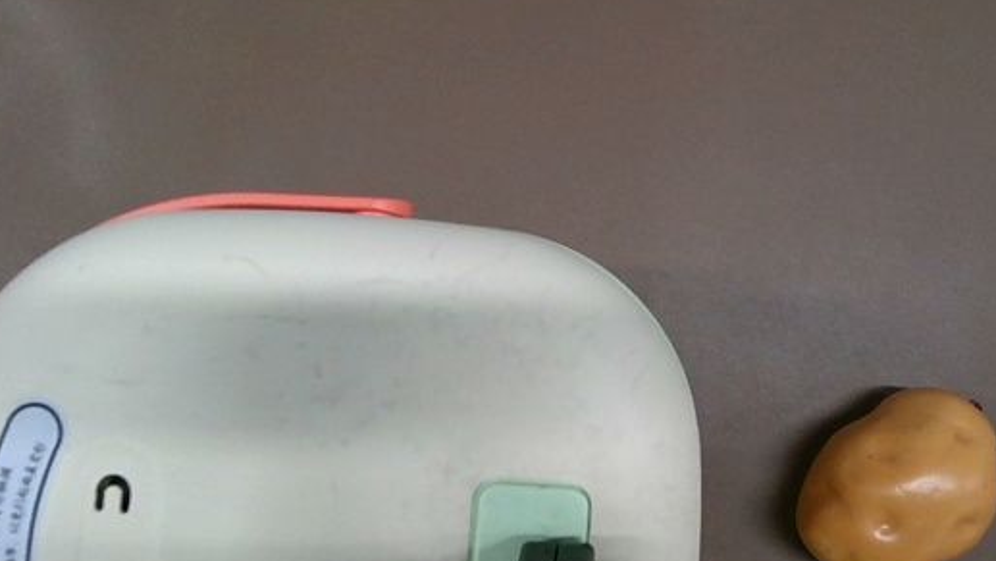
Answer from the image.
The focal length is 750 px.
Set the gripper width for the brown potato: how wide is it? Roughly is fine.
Approximately 4 in.
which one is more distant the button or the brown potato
The brown potato.
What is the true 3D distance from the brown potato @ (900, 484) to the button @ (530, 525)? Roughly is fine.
Approximately 7 in.
